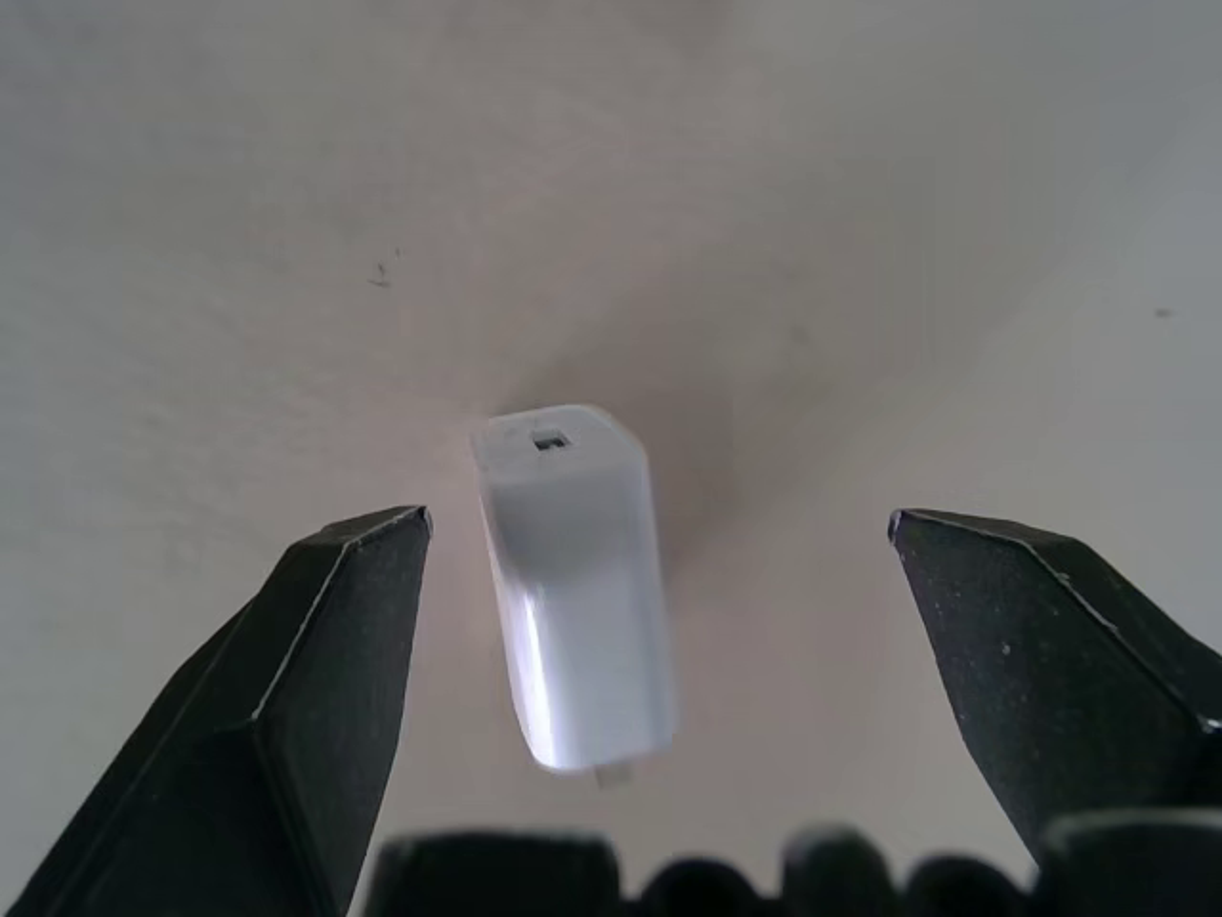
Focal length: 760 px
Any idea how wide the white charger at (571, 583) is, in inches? About 0.9 inches, judging by the image.
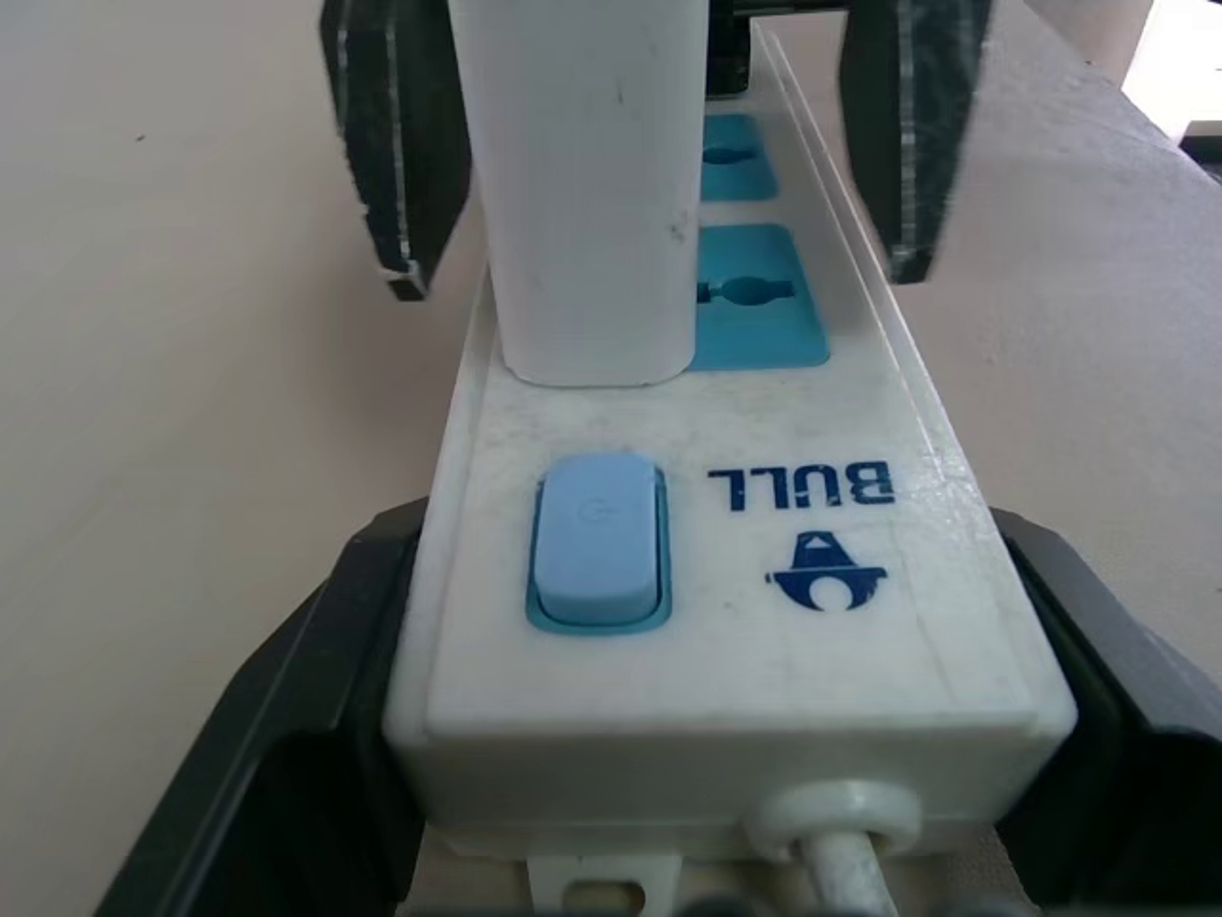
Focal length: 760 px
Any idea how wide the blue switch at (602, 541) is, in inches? About 0.5 inches, judging by the image.
